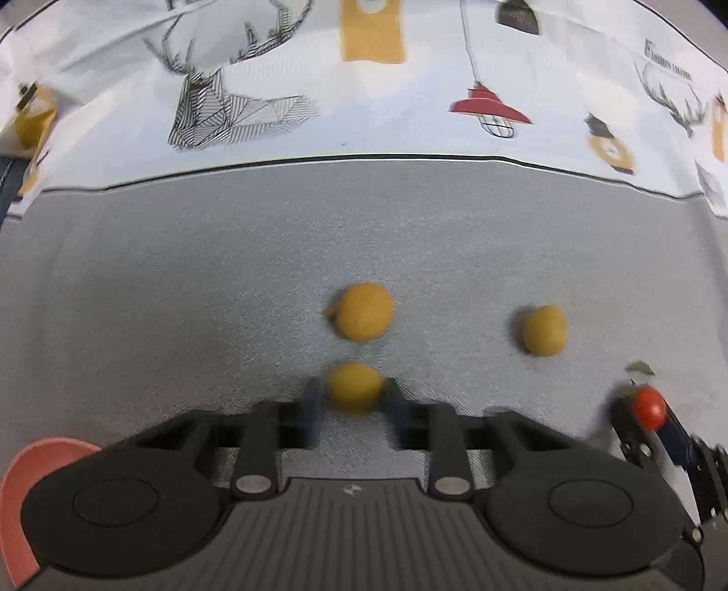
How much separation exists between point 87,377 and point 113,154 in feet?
0.620

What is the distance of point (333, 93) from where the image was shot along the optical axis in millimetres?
241

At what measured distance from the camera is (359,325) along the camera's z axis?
16.4 cm

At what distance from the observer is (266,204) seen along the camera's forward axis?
204mm

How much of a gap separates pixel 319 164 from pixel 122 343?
172 millimetres

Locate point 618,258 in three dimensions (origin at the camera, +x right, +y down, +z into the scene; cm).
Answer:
(19.9, -3.4, 19.8)

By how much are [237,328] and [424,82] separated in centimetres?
25.6

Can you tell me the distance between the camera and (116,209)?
0.198 m

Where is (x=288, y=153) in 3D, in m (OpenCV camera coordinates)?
(-0.047, -0.106, 0.219)

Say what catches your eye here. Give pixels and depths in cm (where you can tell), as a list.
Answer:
- small round yellow fruit [355, 385]: 13.2 cm
- smooth pink plate [27, 473]

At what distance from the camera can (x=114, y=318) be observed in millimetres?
171

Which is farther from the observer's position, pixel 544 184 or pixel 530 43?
pixel 530 43

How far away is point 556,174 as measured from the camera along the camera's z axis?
0.734ft

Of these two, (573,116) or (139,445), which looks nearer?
(139,445)

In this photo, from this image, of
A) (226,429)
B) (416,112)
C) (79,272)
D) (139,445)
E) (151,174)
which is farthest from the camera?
(416,112)

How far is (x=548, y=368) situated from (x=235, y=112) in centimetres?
29.2

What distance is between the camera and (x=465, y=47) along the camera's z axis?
0.257m

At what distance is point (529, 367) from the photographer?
0.170 meters
